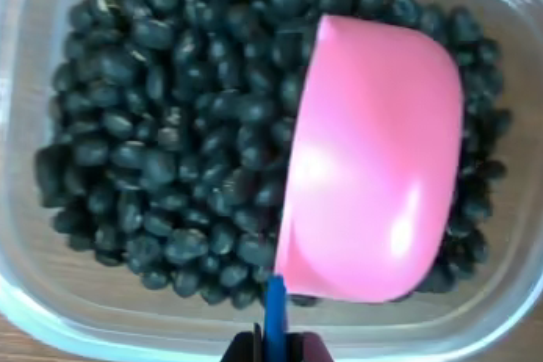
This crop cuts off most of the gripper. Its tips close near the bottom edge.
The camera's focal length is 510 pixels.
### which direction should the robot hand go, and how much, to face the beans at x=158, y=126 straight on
0.033 m to the left and 0.025 m up

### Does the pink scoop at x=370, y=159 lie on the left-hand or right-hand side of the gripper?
right

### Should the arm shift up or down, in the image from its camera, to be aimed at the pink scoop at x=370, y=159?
up

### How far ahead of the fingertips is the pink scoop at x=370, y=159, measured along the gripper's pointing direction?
0.030 m

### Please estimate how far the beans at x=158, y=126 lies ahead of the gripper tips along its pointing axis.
0.059 m

